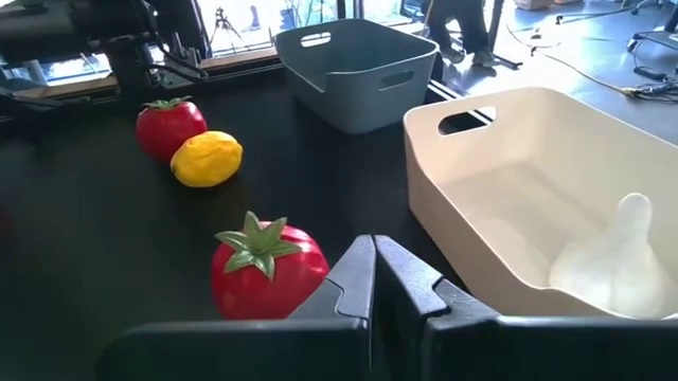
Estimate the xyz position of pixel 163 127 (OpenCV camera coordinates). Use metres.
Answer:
(-0.177, -0.062, 0.332)

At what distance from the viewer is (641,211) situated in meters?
0.182

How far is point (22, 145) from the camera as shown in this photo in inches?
16.58

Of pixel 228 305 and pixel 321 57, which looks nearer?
pixel 228 305

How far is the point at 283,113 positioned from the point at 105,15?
244 millimetres

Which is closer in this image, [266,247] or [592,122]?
[266,247]

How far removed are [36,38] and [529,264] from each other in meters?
0.567

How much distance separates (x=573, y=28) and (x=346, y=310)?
4187mm

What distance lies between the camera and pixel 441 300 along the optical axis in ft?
0.215

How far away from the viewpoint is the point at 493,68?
2.688 metres

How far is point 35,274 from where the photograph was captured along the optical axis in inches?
10.42

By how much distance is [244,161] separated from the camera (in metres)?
0.371

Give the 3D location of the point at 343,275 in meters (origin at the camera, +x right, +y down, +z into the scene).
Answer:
(-0.001, 0.018, 0.076)

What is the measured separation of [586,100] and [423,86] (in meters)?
2.373

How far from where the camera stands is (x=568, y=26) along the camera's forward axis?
3316 millimetres

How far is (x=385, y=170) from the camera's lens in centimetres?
34.5

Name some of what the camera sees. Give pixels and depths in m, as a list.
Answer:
- white basket (509, 191): 0.306 m
- tomato (265, 264): 0.186 m

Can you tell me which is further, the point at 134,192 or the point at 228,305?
the point at 134,192
